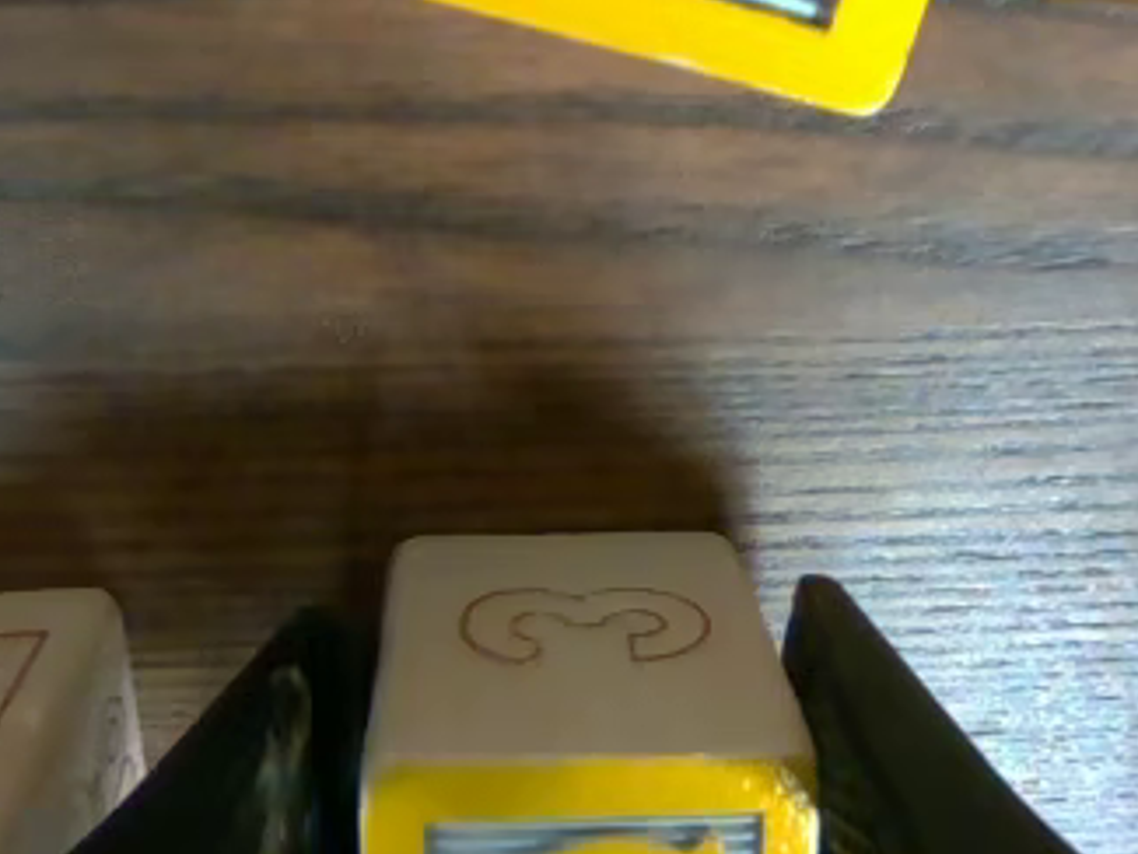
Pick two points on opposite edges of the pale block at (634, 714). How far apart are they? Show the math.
True span ≈ 2.9 cm
Edges: (372, 714), (796, 714)
Span in pixels = 796 - 372 = 424 px
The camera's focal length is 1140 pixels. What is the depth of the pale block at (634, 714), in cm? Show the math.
Depth = focal length * true span / span in pixels = 1140 * 2.9 / 424 = 7.8 cm
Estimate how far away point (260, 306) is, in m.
0.094
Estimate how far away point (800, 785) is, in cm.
7.4
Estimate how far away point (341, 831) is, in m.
0.092
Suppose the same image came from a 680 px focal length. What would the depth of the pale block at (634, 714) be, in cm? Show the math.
Depth = focal length * true span / span in pixels = 680 * 2.9 / 424 = 4.7 cm
